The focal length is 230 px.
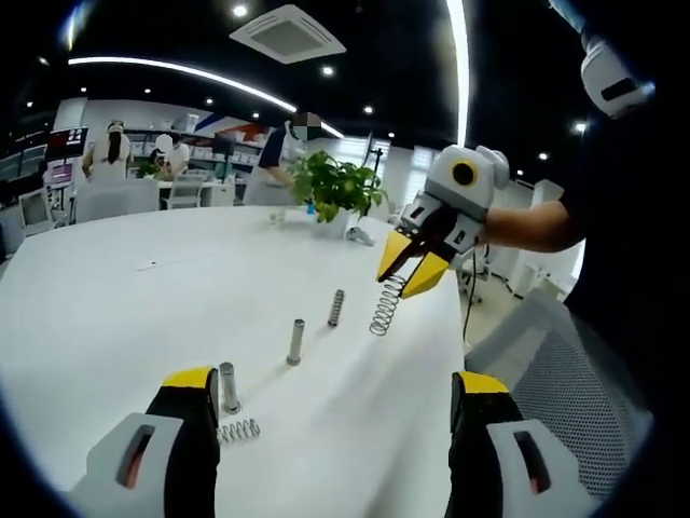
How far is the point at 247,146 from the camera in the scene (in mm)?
4387

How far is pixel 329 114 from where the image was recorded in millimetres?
4208

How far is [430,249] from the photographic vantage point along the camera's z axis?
18.3 cm

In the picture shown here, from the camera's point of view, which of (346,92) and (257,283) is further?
(346,92)

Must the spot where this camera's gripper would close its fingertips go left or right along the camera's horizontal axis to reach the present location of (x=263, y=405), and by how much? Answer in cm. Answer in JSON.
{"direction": "left", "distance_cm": 7.6}

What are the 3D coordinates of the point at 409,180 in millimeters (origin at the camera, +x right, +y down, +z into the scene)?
(1519, -1932, 4645)

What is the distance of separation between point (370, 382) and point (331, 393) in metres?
0.05

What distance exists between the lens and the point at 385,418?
19.2 centimetres

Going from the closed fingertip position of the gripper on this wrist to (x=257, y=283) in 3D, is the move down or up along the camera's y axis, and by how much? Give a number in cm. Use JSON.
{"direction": "up", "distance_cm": 3.0}

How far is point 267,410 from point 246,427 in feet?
0.10

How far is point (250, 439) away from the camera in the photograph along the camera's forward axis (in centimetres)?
13.9

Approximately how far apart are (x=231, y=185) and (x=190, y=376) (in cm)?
352.8

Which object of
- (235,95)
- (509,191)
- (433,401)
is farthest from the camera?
(509,191)

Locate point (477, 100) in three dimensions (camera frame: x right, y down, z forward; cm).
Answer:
(200.2, -244.9, 221.4)

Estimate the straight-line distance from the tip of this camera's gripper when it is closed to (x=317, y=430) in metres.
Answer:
0.10

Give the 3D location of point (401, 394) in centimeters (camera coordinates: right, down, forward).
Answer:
(7.0, 14.6, 22.8)

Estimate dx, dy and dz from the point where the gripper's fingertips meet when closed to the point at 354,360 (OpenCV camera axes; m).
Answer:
(0.014, 0.059, 0.156)

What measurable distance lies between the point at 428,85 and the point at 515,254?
3979mm

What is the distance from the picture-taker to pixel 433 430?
180mm

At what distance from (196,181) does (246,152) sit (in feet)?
8.65

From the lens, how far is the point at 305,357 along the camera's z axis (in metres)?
0.26

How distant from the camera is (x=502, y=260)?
4.26m

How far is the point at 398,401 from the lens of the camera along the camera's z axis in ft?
0.71

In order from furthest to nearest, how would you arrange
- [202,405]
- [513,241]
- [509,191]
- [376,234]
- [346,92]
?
[509,191] > [346,92] > [376,234] > [513,241] > [202,405]

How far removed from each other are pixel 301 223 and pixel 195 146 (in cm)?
453.9

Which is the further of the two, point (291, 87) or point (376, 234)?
point (291, 87)

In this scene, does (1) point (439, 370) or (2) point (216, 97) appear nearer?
(1) point (439, 370)
